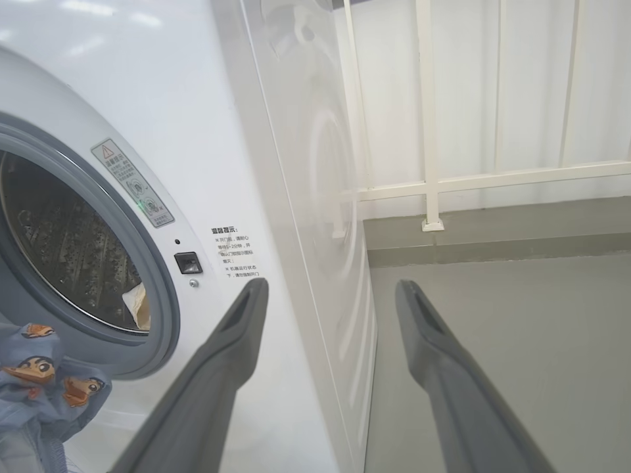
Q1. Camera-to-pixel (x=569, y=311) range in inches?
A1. approx. 30 inches

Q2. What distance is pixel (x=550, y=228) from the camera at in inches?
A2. approx. 40 inches

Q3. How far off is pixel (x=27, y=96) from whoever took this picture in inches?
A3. approx. 11 inches

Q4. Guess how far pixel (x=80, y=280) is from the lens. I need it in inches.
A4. approx. 22 inches

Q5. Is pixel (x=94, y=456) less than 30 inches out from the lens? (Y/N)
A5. Y

